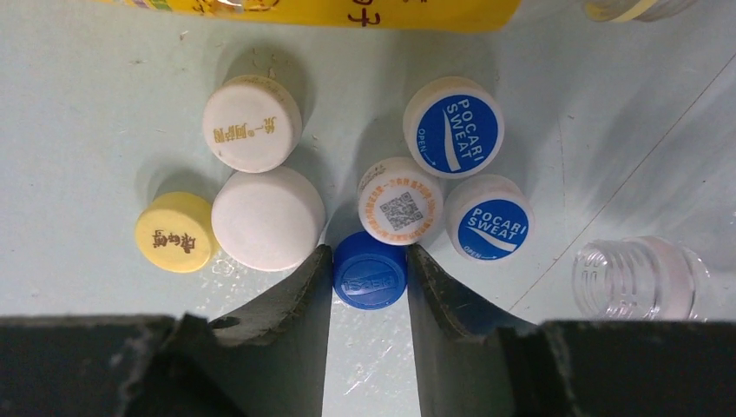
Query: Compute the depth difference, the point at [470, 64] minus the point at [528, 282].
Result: -3.9 centimeters
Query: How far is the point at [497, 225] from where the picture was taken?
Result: 12.8 centimeters
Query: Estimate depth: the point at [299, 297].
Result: 9.3 centimeters
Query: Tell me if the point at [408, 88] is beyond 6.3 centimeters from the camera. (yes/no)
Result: yes
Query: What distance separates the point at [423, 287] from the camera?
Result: 10.0 centimeters
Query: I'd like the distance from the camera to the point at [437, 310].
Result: 8.4 centimeters
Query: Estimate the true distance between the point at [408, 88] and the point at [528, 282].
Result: 9.5 centimeters
